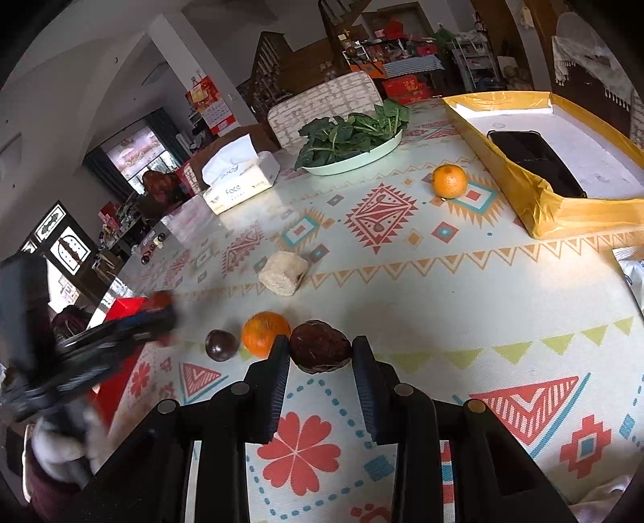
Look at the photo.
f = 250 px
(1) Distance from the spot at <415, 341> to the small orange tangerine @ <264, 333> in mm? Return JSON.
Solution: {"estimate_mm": 95}
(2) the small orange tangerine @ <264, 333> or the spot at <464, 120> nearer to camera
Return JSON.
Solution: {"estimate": "small orange tangerine @ <264, 333>"}
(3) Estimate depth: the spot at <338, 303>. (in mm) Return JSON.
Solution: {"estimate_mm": 178}
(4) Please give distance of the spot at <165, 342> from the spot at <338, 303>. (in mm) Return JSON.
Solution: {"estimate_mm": 229}
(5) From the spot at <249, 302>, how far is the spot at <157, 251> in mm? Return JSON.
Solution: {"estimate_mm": 533}
